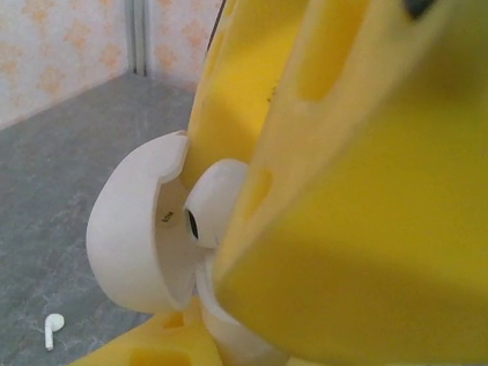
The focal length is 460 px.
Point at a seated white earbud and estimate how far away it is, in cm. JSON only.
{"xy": [212, 199], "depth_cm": 7.6}
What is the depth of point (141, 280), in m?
0.067
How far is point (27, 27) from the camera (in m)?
0.698
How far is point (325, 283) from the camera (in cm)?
4.0
